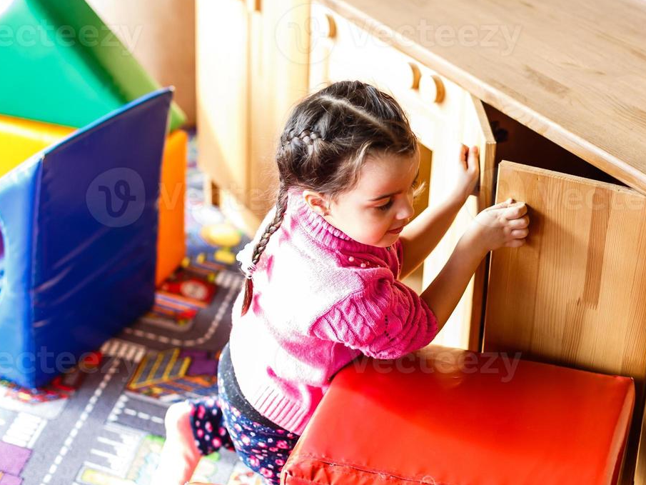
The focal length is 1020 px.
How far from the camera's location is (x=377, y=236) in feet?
4.46

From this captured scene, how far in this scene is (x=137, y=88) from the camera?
2.19 meters

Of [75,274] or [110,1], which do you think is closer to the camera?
[75,274]

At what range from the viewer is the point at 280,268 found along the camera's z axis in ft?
4.63

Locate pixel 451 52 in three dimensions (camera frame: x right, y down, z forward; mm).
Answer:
(203, -300, 1604)

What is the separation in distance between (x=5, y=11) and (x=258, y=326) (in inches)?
40.4

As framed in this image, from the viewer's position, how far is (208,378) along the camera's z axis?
206 cm

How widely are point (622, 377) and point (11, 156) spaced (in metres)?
1.38

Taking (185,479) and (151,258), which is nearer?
(185,479)

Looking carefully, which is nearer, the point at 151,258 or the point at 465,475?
the point at 465,475

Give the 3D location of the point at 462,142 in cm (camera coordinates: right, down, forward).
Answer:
(22, -16, 159)

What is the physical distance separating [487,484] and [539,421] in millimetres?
136

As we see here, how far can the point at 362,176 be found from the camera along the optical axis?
1.32 meters

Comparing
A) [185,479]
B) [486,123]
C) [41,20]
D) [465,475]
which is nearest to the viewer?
[465,475]

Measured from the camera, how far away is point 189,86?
3032 millimetres

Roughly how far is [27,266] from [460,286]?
33.2 inches

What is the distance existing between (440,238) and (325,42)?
574 millimetres

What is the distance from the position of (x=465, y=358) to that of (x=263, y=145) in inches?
39.3

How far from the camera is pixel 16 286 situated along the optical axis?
188cm

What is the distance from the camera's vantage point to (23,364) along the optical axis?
1.96m

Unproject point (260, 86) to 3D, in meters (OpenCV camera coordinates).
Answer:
(-0.14, -0.34, 2.24)

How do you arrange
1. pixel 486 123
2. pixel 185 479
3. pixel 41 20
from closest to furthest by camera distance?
1. pixel 486 123
2. pixel 185 479
3. pixel 41 20

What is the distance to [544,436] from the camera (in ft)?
4.17
